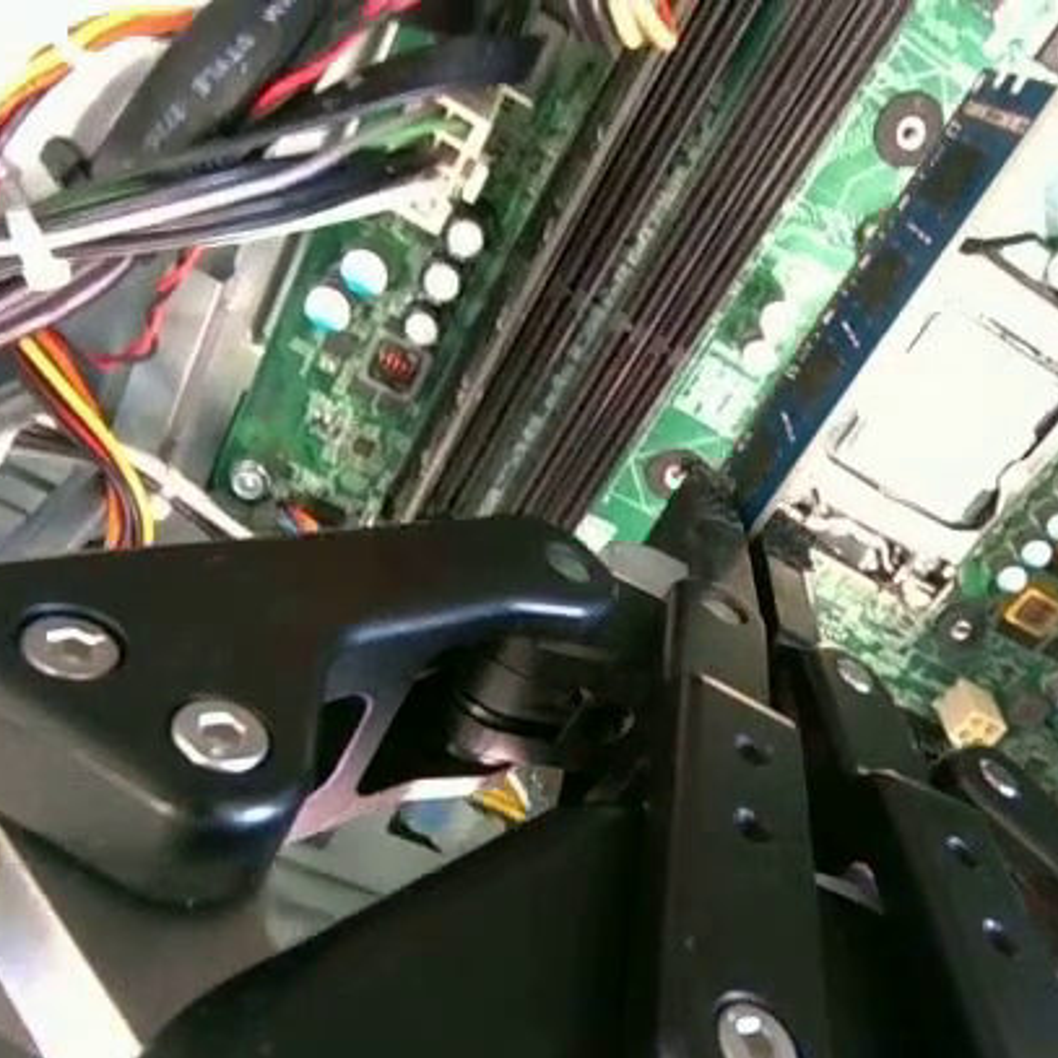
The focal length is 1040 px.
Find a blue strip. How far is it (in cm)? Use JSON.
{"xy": [947, 188], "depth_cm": 14.5}
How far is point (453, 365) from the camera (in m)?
0.19
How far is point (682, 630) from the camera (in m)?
0.12
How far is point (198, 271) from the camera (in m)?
0.19
